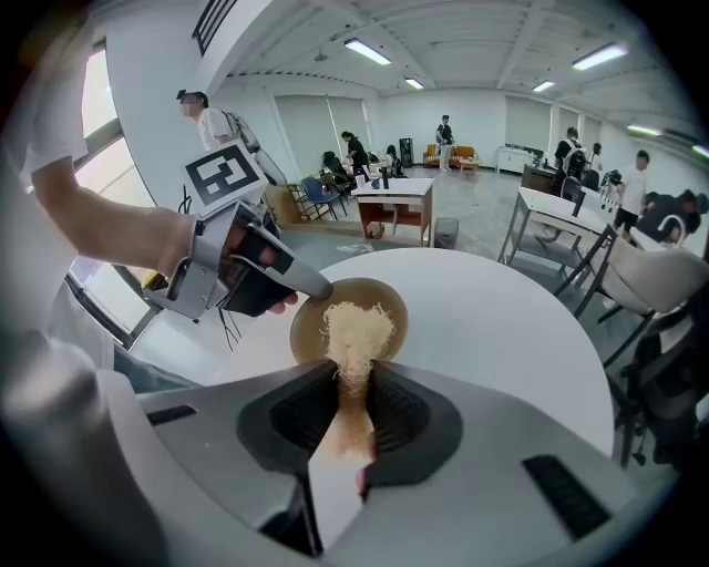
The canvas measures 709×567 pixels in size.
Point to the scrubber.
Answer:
(356, 327)

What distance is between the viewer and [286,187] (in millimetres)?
2700

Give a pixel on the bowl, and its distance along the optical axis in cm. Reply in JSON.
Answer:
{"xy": [386, 301], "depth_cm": 15.8}

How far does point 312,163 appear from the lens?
10.534 ft

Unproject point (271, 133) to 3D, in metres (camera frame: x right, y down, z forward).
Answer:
(-1.483, -2.562, 2.211)

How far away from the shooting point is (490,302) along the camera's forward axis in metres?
0.186

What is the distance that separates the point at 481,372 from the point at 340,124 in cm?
543.2

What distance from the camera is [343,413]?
0.098 m

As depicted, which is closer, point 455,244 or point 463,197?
point 455,244

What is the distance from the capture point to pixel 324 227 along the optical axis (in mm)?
2282

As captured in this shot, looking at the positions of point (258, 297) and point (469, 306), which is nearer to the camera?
point (258, 297)

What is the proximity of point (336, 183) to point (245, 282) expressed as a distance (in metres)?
3.700

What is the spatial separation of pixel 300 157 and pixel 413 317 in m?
3.886

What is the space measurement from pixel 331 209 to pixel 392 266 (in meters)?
2.860

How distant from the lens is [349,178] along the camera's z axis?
3369mm

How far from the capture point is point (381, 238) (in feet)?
5.743

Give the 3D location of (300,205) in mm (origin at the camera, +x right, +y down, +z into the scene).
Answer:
(-1082, -1430, 3048)

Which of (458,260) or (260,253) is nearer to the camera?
(260,253)

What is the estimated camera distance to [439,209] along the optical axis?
2468 millimetres
